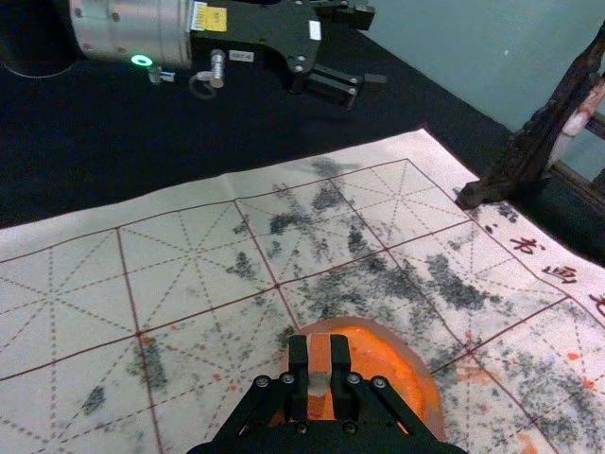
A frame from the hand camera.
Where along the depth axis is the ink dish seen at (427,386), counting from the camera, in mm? 214 mm
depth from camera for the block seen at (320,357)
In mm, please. 146 mm
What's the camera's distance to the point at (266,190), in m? 0.348 m
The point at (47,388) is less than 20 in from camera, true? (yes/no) yes
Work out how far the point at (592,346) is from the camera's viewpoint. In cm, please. 25.0 cm
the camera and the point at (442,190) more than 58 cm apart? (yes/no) no
